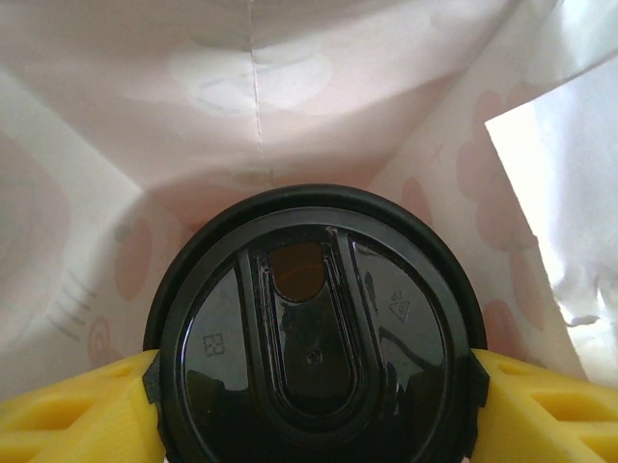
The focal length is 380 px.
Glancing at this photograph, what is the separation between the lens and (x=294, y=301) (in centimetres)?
8.7

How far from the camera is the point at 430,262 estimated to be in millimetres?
88

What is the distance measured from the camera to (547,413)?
0.06 m

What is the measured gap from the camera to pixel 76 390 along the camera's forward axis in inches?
2.85

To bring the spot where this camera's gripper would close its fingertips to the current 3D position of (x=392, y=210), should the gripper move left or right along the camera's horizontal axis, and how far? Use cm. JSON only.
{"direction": "right", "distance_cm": 1.8}

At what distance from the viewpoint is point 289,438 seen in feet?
0.26

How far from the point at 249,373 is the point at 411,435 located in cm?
3.7

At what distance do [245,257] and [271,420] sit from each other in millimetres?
35

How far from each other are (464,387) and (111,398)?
0.07m

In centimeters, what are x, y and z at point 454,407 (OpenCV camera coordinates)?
(3.1, 3.8, 8.1)

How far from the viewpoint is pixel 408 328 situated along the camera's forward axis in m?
0.09

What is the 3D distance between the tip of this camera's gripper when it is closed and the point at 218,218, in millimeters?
45

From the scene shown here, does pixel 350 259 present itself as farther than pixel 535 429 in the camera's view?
Yes

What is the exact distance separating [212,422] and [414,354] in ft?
0.15

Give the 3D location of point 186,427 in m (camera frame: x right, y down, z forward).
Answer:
(-0.026, 0.041, 0.079)

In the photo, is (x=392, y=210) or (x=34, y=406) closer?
(x=34, y=406)

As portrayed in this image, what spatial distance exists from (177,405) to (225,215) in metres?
0.04

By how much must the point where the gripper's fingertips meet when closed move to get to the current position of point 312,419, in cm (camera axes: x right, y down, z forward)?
(-0.1, 0.5, -1.4)

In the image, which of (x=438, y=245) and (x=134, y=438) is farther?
(x=438, y=245)

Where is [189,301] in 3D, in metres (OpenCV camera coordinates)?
(-0.027, 0.016, 0.085)

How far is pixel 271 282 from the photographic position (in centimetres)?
8.7

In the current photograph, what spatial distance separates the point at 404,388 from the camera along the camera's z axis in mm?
81

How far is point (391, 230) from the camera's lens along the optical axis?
0.09m

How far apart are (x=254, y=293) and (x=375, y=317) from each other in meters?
0.03
